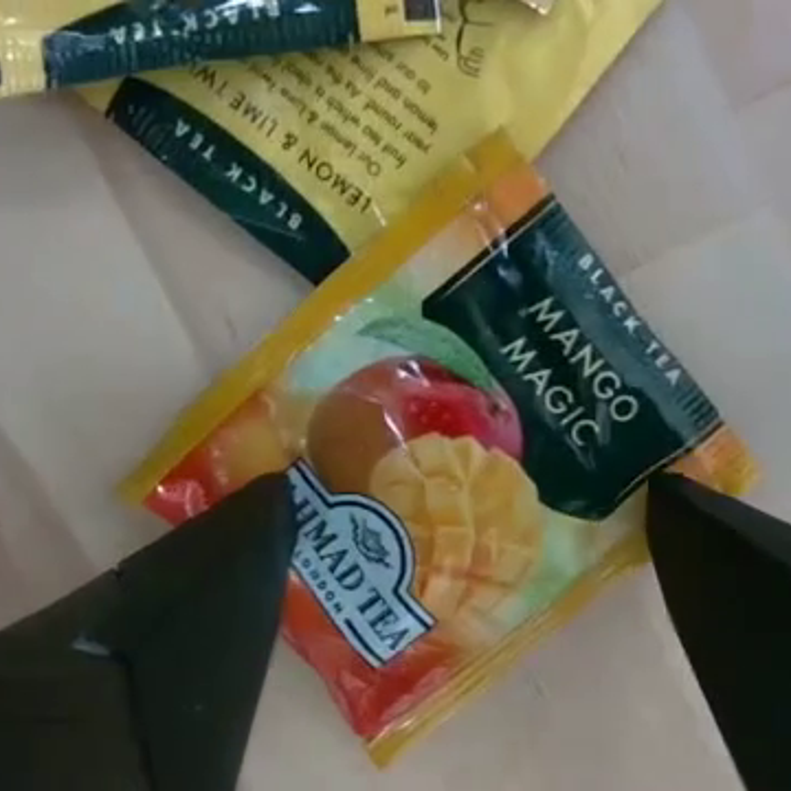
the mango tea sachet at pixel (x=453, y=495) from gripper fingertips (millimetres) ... 21
